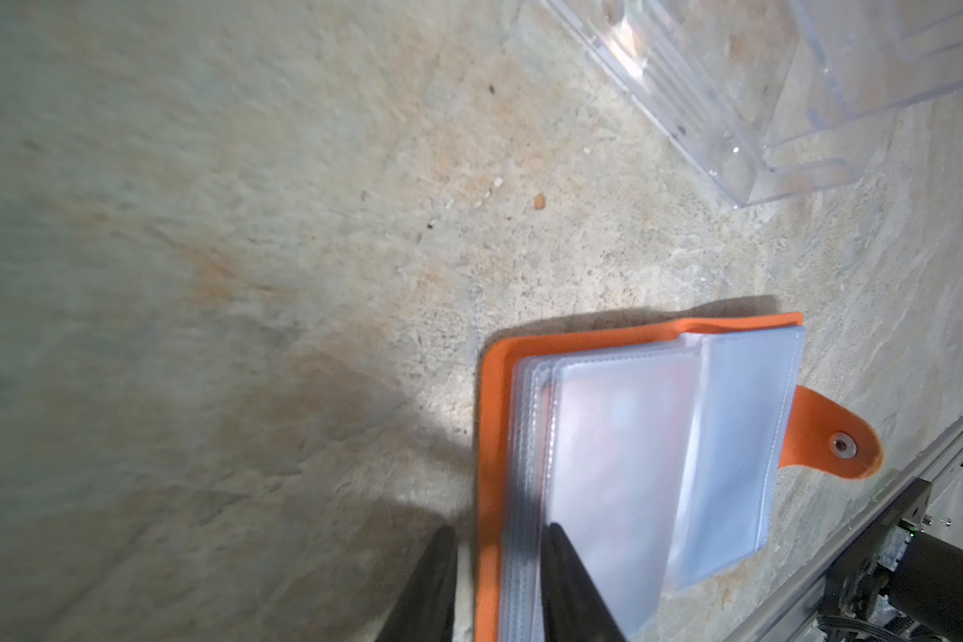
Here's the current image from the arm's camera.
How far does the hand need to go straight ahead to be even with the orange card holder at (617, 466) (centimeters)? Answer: around 2.1 cm
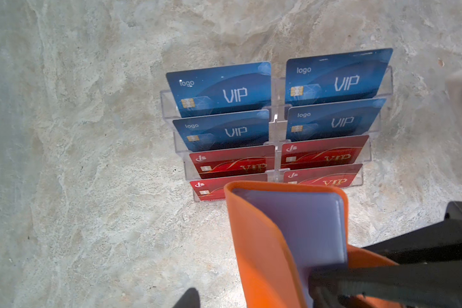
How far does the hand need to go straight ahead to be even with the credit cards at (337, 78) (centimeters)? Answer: around 13.6 cm
